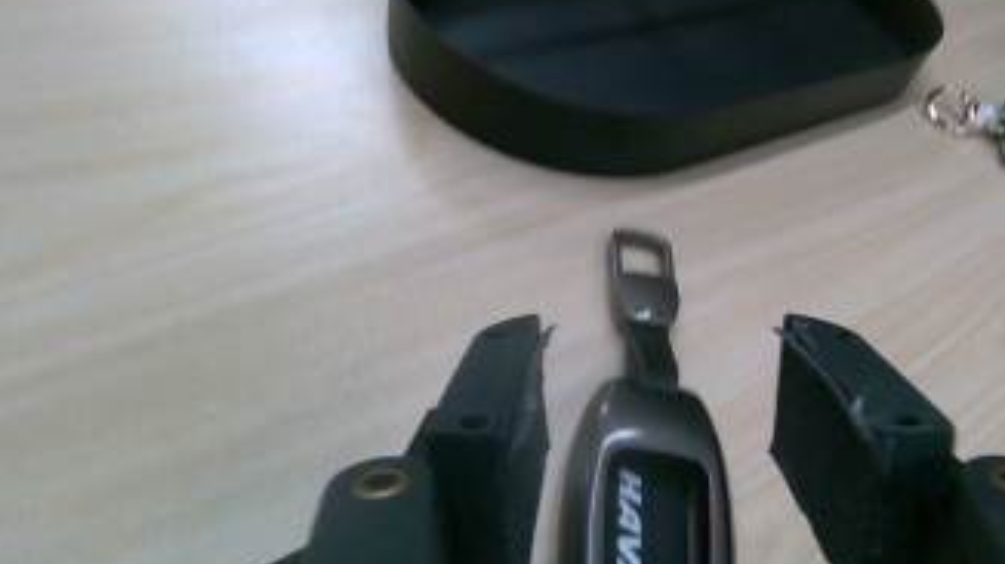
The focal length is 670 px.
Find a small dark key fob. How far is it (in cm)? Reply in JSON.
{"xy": [645, 506], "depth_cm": 15.4}
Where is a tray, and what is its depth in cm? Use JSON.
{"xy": [624, 66], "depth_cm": 28.9}
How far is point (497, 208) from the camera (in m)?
0.223
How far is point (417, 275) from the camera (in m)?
0.198
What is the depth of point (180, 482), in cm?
14.9
